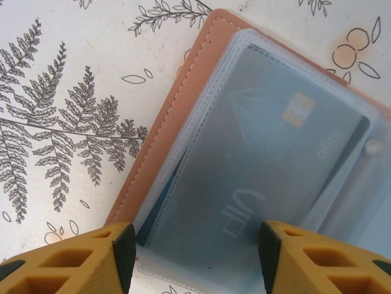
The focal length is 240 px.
How far laterally do the gripper fingers have to travel to be aligned with the pale blue credit card near x=268, y=153? Use a full sentence.
=> The lateral offset of the pale blue credit card near x=268, y=153 from the gripper fingertips is 0.027 m to the right.
How far forward is the pale blue credit card near x=268, y=153, measured from the fingertips along where the gripper points? Use a full sentence.
=> The gripper's remaining advance to be level with the pale blue credit card near x=268, y=153 is 0.012 m.
